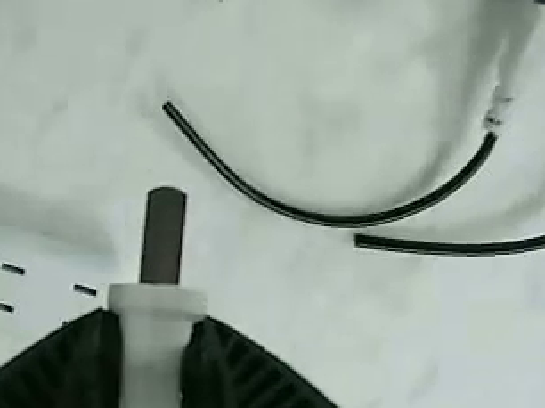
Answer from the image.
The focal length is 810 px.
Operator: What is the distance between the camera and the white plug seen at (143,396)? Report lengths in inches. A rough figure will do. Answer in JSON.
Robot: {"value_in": 5}
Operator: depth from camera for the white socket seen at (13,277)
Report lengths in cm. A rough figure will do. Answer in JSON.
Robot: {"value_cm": 25}
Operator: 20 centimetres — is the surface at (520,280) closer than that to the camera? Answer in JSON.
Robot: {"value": false}
